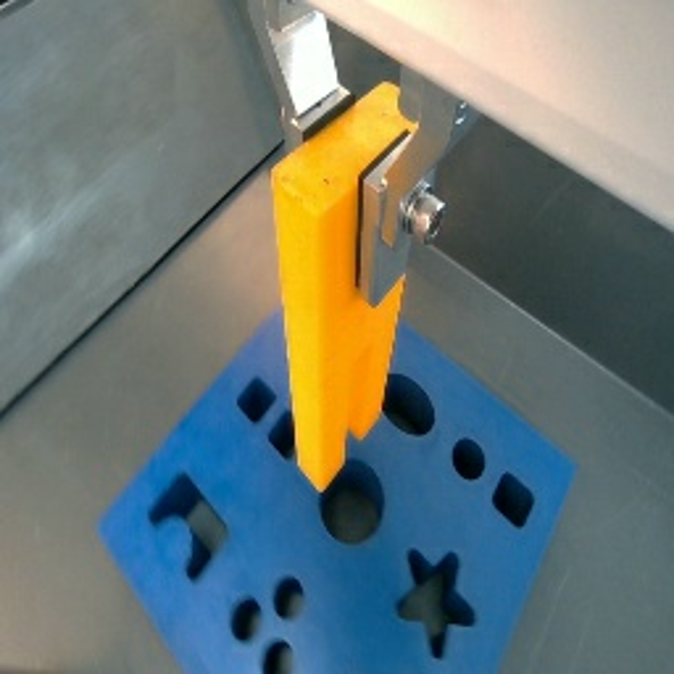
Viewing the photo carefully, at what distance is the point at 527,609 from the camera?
0.282 meters

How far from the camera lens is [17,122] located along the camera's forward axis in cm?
36.3

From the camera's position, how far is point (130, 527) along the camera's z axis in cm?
26.5

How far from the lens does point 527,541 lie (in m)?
0.254

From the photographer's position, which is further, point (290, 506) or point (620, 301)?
point (620, 301)

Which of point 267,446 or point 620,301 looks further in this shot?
point 620,301

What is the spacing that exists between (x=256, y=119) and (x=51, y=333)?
0.275 meters

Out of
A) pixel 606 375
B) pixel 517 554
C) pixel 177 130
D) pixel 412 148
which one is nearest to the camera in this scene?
pixel 412 148

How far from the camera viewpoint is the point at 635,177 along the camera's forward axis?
6.0cm

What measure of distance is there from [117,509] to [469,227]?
34.4 cm

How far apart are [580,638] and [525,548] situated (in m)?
0.075

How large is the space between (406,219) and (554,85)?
0.183 feet

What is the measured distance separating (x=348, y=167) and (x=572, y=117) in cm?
6.7

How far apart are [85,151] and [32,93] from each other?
0.052 metres

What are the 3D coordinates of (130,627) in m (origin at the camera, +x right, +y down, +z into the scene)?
(-0.139, 0.153, 0.284)

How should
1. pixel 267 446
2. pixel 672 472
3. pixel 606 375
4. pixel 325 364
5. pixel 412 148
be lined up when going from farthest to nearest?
1. pixel 606 375
2. pixel 672 472
3. pixel 267 446
4. pixel 325 364
5. pixel 412 148

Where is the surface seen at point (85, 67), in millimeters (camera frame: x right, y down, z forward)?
(-234, -194, 390)

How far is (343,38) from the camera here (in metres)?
0.399

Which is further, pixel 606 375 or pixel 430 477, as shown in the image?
pixel 606 375

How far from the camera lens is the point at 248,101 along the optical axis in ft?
1.557

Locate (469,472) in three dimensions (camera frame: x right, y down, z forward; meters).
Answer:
(0.104, 0.075, 0.303)

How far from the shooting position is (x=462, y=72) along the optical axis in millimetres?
72

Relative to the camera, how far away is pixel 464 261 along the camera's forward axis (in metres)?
0.411
